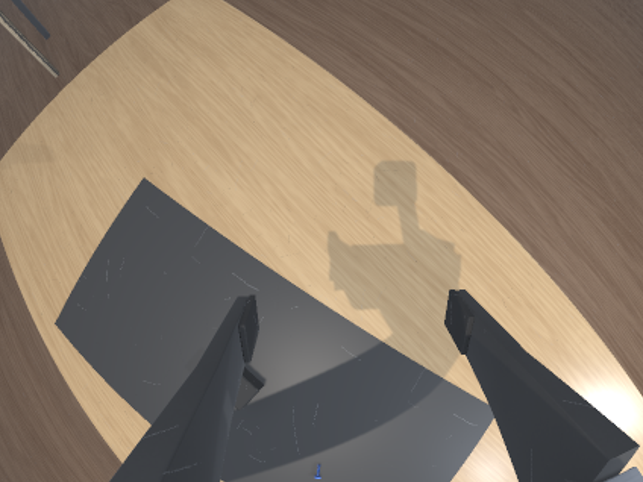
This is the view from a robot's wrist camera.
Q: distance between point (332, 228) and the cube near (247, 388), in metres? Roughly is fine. Approximately 0.20 metres
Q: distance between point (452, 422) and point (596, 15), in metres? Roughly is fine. Approximately 2.37 metres
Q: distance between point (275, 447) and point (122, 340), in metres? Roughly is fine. Approximately 0.23 metres
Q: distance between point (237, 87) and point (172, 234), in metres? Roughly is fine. Approximately 0.23 metres
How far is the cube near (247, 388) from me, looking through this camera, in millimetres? Approximately 341 millimetres
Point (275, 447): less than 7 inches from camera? No
